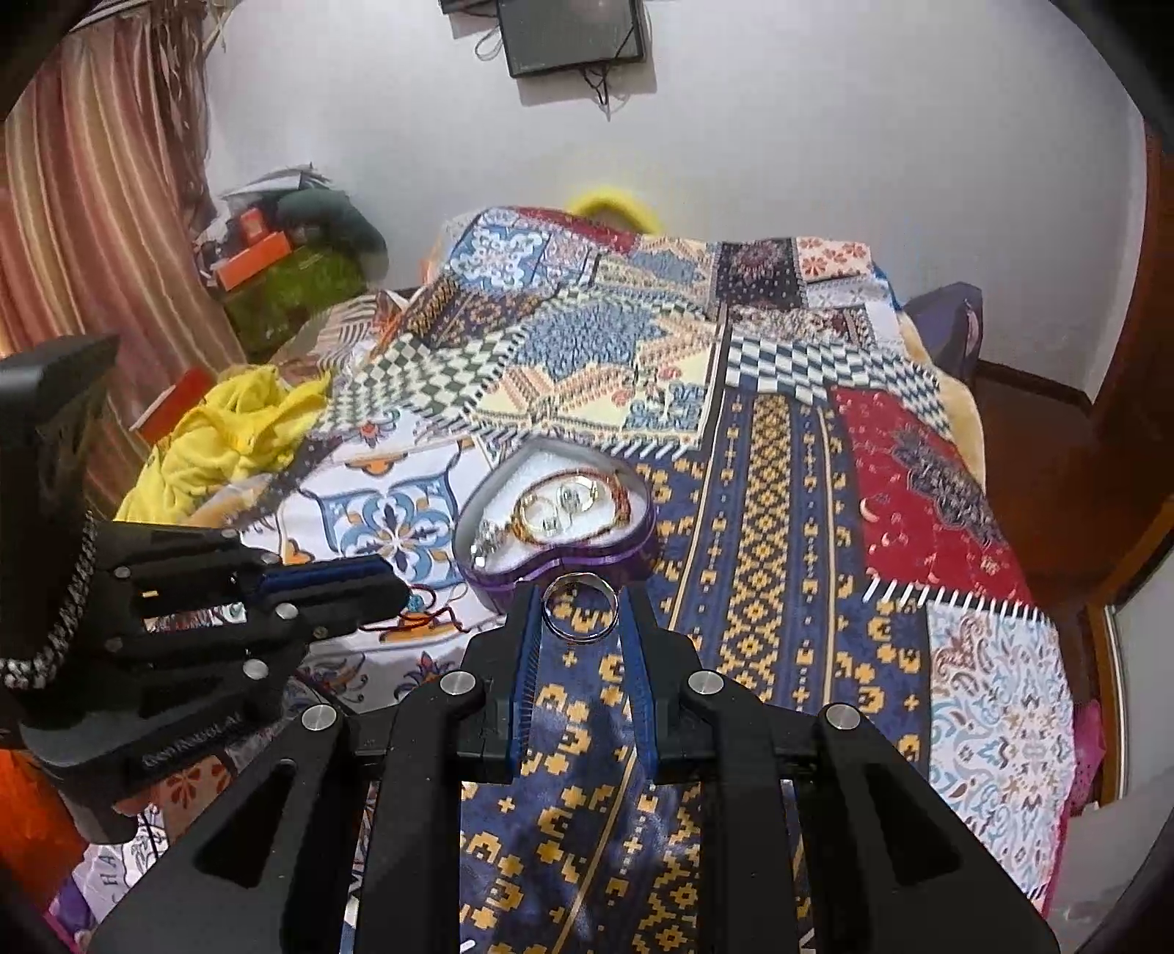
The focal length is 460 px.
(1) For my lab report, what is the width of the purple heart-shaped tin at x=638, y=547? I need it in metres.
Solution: 0.101m
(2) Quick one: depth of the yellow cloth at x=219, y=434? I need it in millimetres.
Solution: 532mm
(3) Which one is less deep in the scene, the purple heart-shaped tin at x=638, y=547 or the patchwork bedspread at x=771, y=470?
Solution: the purple heart-shaped tin
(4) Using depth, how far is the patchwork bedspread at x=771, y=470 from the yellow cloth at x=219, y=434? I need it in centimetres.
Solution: 71.3cm
